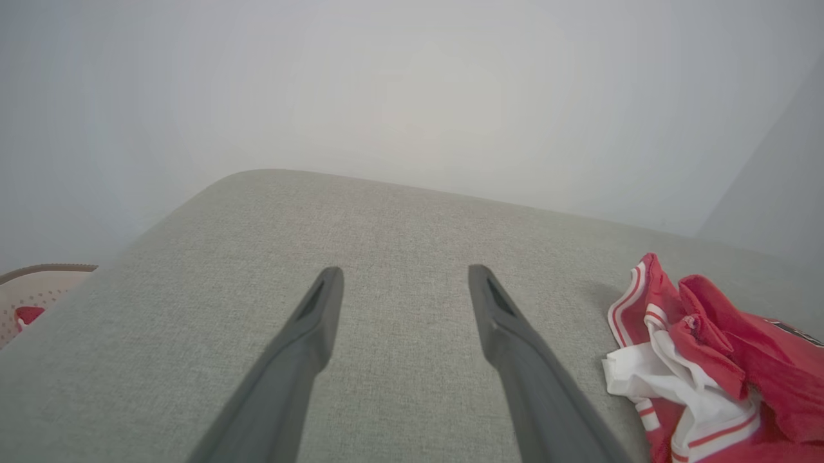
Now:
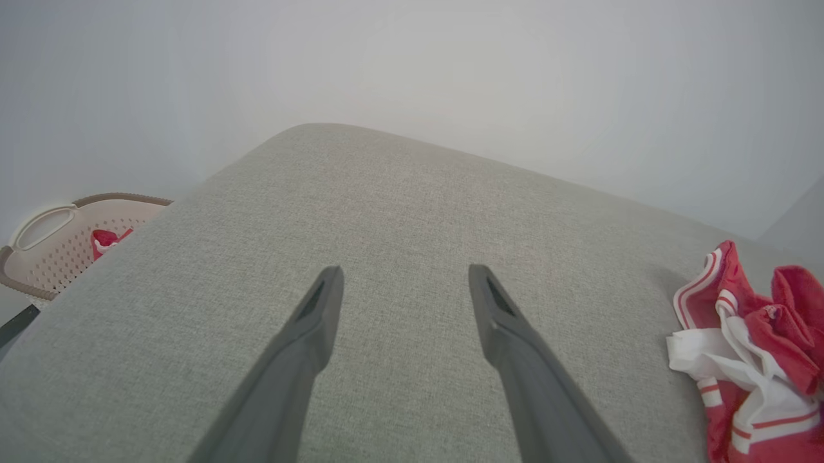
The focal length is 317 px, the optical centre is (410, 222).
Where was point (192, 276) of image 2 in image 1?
[86, 368]
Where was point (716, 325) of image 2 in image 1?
[648, 340]
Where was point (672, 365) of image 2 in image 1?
[610, 389]
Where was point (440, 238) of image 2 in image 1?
[369, 285]
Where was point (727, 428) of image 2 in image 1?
[668, 452]
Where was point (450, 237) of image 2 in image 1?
[379, 282]
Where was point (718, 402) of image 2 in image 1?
[656, 425]
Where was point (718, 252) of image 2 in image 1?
[642, 265]
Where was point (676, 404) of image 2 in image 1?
[616, 431]
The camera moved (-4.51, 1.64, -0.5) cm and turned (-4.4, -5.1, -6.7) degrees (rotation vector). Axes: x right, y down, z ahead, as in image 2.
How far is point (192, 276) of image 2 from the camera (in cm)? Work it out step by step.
In image 1: (86, 368)
Lens distortion: too large to triangulate
Depth by eye ≈ 22.4 cm
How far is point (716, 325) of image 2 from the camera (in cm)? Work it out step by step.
In image 1: (648, 340)
Lens distortion: too large to triangulate
Depth by eye ≈ 25.3 cm
